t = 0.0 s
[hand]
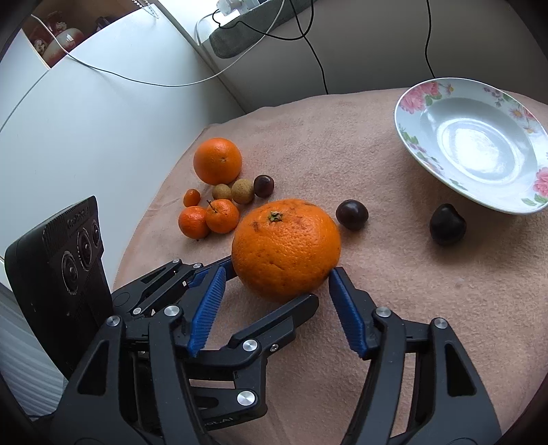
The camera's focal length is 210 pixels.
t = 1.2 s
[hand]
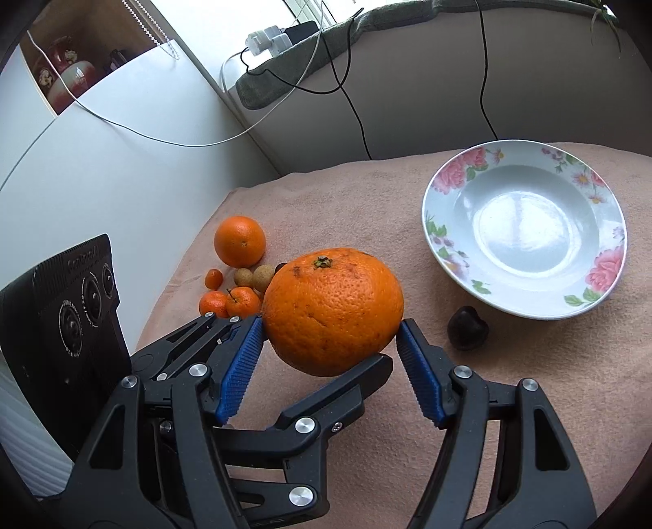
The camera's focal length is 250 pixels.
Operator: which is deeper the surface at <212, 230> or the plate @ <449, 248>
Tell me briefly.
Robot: I'd go with the surface at <212, 230>.
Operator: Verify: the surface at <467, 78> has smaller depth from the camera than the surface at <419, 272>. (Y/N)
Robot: N.
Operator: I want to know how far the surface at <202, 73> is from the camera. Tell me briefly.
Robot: It's 15.6 in away.
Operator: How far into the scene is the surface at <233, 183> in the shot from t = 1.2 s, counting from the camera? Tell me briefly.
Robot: It's about 20.0 in away.
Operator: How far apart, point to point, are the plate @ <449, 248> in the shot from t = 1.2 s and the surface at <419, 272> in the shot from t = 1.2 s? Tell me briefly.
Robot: About 1.5 in, straight-line.
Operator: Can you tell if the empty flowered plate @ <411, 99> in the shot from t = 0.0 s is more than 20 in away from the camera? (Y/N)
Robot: N.
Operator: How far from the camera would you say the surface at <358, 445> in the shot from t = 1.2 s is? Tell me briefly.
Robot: Depth: 5.1 in.
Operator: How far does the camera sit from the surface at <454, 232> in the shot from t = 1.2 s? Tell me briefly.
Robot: Looks like 6.8 in.
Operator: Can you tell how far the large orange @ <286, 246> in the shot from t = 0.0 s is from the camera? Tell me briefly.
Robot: Around 4.4 in.
